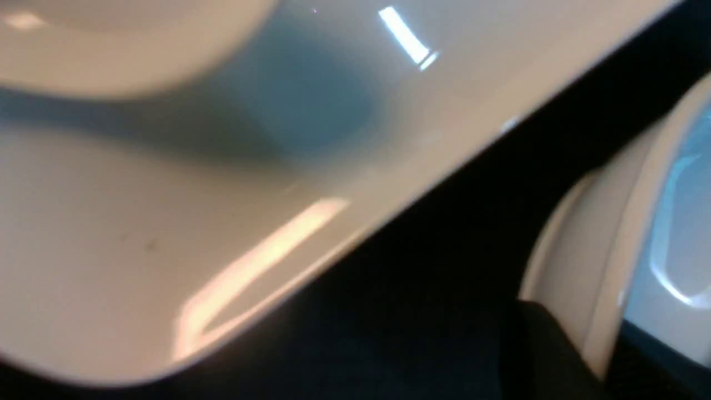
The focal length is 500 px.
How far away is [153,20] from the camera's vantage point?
0.388 feet

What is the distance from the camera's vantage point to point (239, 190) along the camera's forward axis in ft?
0.45

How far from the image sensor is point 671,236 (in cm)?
17.0

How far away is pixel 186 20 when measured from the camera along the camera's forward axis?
0.12 meters

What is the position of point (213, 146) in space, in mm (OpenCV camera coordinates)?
(-40, -17, 133)

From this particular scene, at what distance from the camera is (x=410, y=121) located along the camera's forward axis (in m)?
0.14

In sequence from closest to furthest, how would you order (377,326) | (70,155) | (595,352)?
(595,352) < (70,155) < (377,326)

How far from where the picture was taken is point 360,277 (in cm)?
16.1

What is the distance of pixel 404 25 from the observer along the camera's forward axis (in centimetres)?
13.1

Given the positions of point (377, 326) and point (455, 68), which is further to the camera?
point (377, 326)

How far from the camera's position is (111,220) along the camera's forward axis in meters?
0.13

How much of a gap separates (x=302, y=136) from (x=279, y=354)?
7.3cm

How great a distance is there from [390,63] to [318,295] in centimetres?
7.5

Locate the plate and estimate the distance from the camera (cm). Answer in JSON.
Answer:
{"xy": [167, 194], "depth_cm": 13.3}

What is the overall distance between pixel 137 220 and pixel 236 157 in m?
0.03

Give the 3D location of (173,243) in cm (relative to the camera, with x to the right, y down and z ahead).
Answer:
(-5.2, 0.9, 13.6)

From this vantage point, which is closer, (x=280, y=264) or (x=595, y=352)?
(x=595, y=352)

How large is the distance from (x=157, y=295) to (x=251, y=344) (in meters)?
0.04
